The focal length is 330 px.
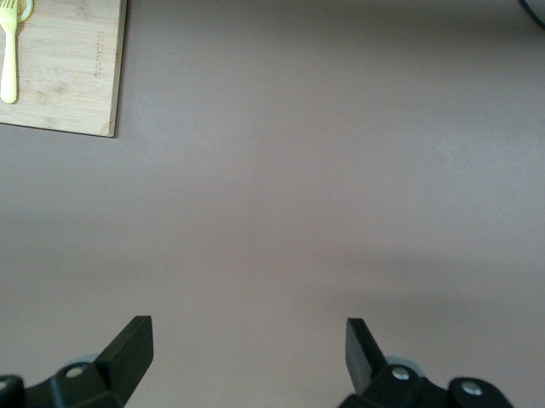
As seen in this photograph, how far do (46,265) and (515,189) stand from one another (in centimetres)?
77.5

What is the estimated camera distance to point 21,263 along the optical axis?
55.1 cm

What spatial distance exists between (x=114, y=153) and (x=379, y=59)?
44.5cm

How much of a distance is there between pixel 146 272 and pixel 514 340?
0.615 metres

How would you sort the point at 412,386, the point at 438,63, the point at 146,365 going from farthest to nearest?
1. the point at 438,63
2. the point at 146,365
3. the point at 412,386

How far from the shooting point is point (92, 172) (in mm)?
535

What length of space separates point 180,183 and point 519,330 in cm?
60.0

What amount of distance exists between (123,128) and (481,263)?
24.25 inches

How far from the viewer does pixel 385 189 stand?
1.710 feet

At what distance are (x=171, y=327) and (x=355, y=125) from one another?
0.448 m

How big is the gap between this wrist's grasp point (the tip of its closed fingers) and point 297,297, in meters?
0.390

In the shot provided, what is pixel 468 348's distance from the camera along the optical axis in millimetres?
536

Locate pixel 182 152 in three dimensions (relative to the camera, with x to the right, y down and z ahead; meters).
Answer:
(-0.147, -0.085, 0.528)

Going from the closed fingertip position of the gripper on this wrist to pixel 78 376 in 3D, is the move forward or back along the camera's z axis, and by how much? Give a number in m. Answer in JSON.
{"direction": "back", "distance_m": 0.058}

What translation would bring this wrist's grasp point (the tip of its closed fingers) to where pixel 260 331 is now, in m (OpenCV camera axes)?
(-0.013, 0.151, 0.383)

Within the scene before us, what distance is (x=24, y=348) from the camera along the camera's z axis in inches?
22.13

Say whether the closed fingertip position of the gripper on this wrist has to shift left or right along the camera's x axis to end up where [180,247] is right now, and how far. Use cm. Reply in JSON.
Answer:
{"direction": "left", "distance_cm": 14.3}

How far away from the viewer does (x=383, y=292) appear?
1.752ft

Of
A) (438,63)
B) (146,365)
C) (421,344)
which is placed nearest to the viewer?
(146,365)

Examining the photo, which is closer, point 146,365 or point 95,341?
point 146,365

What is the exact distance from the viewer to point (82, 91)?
0.513 meters

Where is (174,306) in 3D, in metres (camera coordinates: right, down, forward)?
(-0.168, 0.169, 0.548)

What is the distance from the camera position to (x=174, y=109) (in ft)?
1.715

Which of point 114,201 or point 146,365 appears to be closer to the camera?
point 146,365

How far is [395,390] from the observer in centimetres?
9.6

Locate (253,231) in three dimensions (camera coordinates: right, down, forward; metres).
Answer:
(-0.034, 0.042, 0.534)
